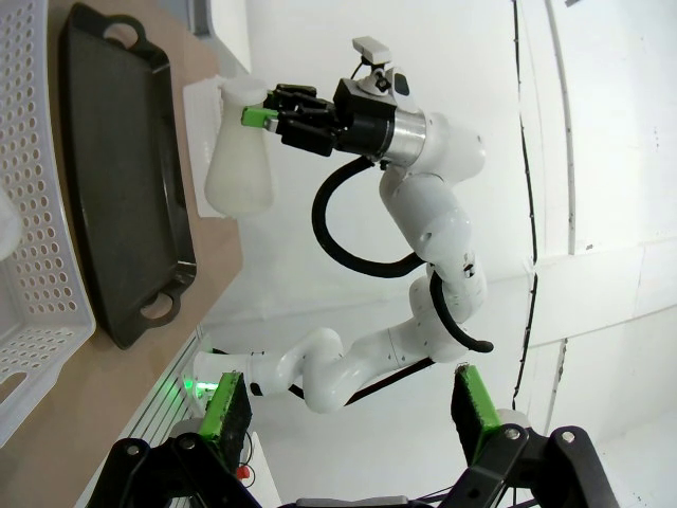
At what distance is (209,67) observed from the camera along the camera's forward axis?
877 millimetres

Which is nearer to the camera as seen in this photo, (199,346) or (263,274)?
(199,346)

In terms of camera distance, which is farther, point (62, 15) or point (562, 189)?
point (562, 189)

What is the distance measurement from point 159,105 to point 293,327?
4.566 feet

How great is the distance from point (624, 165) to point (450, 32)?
3.563 ft

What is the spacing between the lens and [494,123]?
4.838 feet

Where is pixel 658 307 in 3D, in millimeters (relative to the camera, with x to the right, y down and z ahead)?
(1945, 292, 1737)

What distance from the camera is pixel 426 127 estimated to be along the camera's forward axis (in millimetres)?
454

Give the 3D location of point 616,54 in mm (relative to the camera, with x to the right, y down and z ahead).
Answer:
(1385, -1020, 1350)

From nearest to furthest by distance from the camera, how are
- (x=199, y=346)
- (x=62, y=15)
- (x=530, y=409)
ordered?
(x=62, y=15), (x=199, y=346), (x=530, y=409)

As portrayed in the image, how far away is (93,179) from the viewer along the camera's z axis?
37.1cm

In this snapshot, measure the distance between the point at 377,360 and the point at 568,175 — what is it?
4.335 feet

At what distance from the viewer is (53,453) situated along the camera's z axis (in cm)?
23.4

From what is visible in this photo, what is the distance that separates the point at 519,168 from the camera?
1.52 metres

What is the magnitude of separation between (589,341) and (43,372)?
7.489ft

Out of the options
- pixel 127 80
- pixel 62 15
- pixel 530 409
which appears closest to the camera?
pixel 62 15

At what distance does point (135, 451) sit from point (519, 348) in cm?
199.5

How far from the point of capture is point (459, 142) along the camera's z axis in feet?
1.58

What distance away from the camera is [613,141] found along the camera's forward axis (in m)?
1.47

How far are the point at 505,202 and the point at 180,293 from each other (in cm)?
144.6

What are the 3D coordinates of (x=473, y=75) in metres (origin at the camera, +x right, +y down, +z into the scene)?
(0.569, -0.773, 1.423)

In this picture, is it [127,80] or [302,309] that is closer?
[127,80]

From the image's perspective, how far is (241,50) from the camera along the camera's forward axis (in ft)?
3.73
